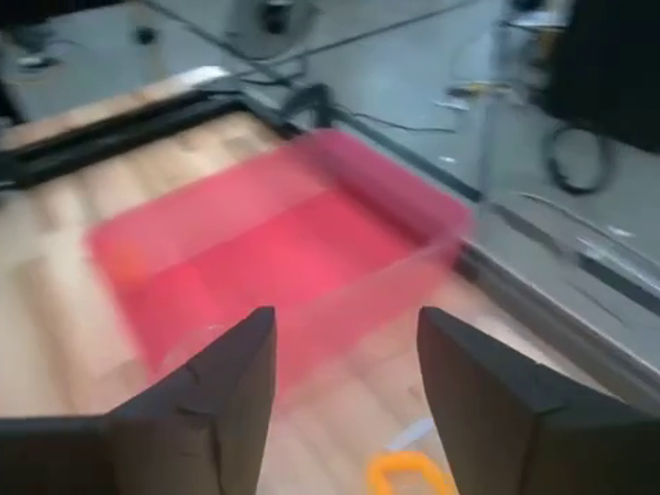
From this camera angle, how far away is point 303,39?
2.612m

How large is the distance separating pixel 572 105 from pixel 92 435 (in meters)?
2.439

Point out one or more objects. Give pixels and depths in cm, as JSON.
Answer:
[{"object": "orange spring keychain", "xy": [409, 473], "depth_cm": 26.6}]

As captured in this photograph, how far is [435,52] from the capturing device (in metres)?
2.856

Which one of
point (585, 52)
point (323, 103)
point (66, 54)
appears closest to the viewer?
point (323, 103)

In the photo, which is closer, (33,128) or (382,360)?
(382,360)

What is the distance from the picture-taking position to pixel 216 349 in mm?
78

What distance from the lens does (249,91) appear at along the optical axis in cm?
61.9

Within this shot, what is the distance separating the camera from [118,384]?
31.7cm

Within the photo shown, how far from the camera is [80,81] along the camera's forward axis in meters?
2.756

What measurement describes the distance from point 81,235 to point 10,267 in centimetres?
6.9

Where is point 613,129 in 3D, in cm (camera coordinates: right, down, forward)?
(125.4, -52.0, 201.9)

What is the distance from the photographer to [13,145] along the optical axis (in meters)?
0.540

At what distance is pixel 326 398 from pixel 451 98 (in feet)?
7.830

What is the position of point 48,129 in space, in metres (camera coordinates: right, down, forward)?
(-0.376, -0.157, 0.574)

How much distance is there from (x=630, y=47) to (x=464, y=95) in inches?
31.07

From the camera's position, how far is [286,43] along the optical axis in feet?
8.494

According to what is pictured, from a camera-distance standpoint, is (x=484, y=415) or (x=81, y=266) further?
(x=81, y=266)
